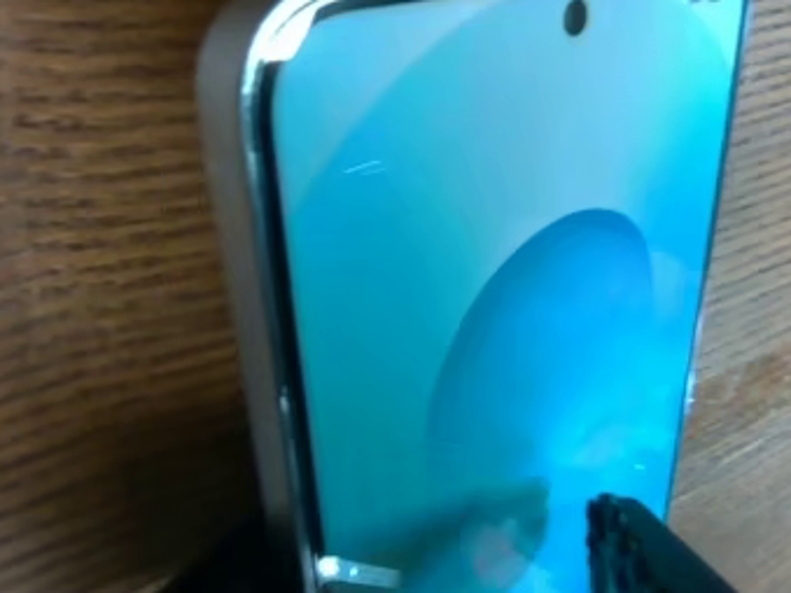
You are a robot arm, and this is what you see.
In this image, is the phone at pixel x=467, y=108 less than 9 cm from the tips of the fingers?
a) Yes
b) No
a
